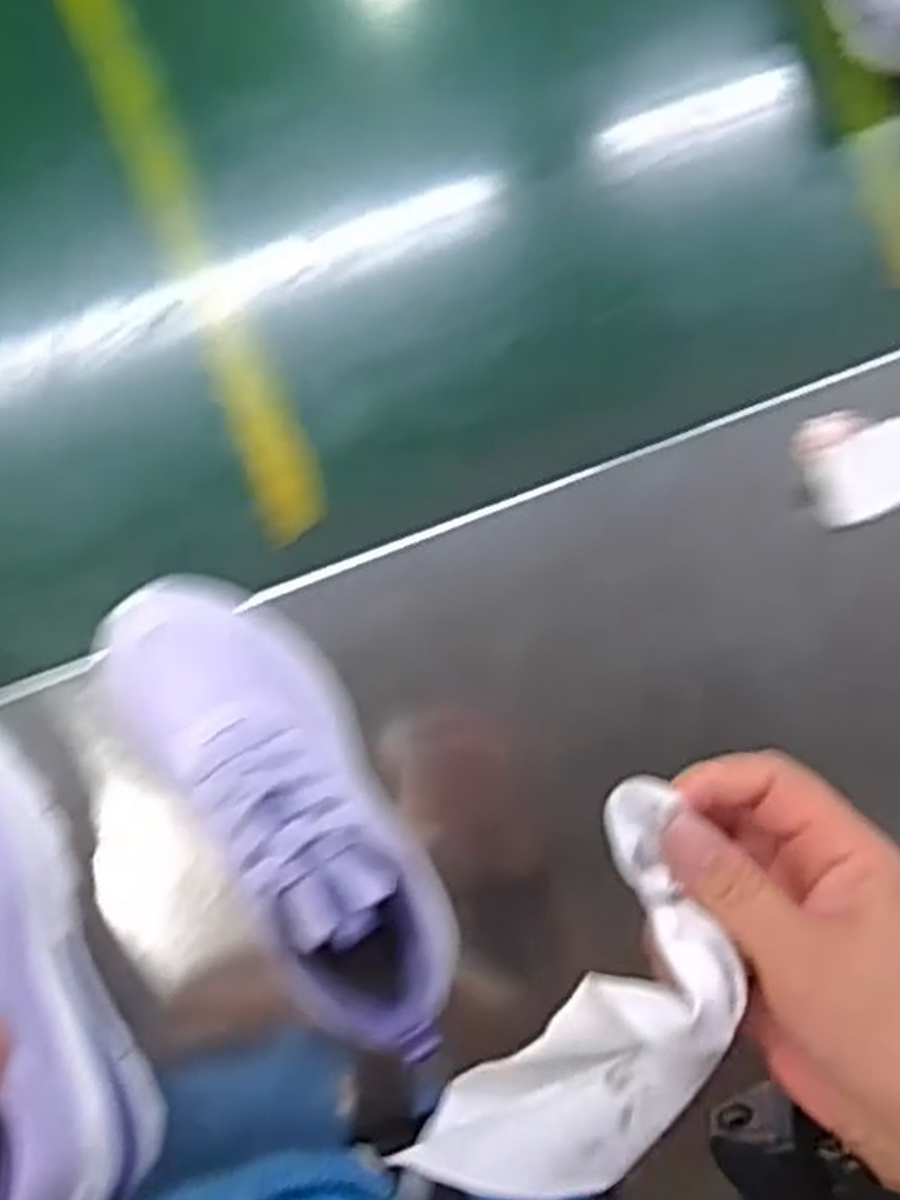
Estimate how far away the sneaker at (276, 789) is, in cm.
47.7
